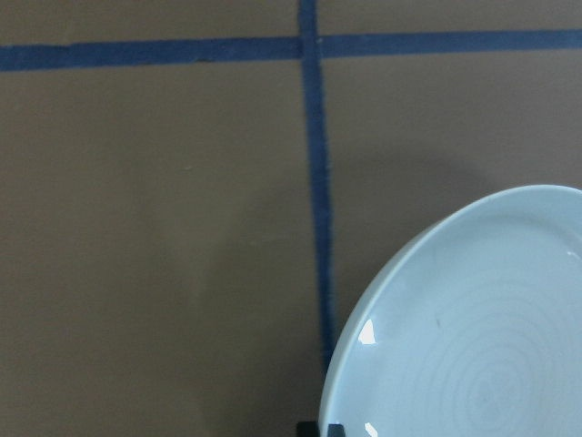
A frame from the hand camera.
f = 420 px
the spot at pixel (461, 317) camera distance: 19 cm.
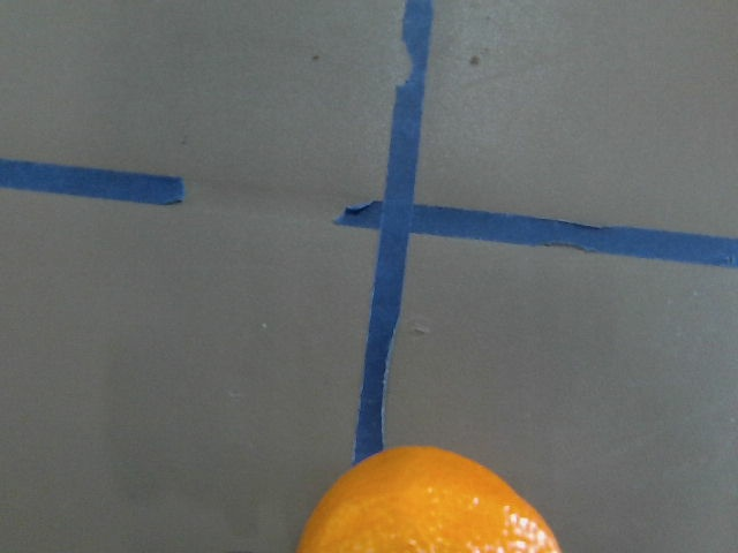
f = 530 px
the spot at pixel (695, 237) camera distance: 18 cm.
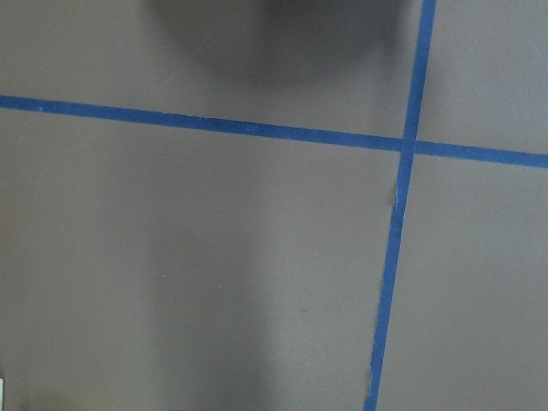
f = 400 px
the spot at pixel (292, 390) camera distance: 33 cm.
